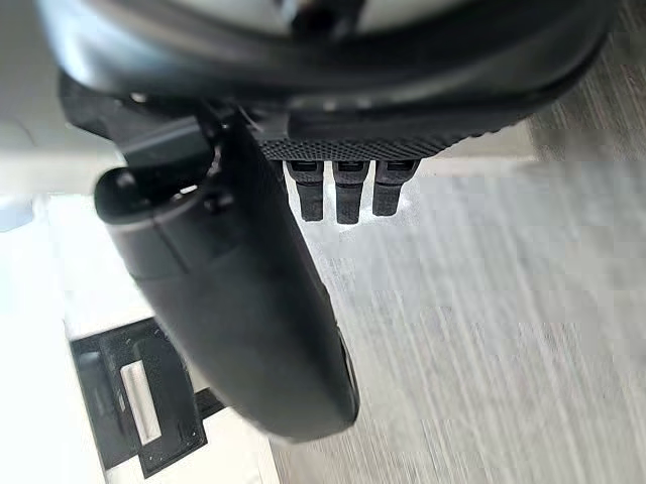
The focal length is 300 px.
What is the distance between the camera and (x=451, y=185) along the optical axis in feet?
2.179

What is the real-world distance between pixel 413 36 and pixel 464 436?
0.933 metres

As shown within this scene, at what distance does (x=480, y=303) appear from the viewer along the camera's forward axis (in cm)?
66.6

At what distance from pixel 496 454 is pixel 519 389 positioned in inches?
7.57

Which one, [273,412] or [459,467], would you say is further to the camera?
[459,467]

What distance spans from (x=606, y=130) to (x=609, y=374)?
1.338ft

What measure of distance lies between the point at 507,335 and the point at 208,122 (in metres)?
0.735

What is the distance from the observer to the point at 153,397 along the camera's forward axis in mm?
1116

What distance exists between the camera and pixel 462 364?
0.728 metres

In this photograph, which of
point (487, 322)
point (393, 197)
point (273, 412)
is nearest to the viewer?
point (273, 412)

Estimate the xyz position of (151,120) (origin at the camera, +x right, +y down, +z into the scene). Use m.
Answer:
(-0.028, -0.020, 0.049)

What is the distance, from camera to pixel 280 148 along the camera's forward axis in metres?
0.081

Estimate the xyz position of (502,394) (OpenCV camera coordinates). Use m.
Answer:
(0.380, 0.323, 0.669)

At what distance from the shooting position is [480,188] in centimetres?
62.1

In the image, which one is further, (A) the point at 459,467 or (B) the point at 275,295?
(A) the point at 459,467

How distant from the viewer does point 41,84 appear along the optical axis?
94 mm

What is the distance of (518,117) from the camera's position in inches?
2.61

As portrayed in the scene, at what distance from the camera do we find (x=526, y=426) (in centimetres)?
64.2

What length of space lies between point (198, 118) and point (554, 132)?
639 mm

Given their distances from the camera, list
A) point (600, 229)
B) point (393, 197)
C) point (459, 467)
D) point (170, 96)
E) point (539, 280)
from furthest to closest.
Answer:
point (459, 467)
point (539, 280)
point (600, 229)
point (393, 197)
point (170, 96)

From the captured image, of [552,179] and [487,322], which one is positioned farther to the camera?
[487,322]

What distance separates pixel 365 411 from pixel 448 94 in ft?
3.718

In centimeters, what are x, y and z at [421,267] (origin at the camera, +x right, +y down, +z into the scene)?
(23.2, 5.2, 76.1)
